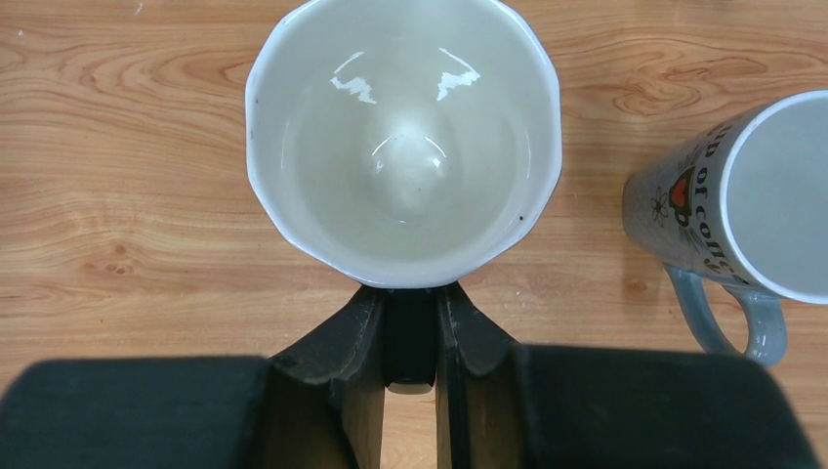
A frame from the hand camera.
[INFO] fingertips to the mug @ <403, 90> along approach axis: 3.0 cm.
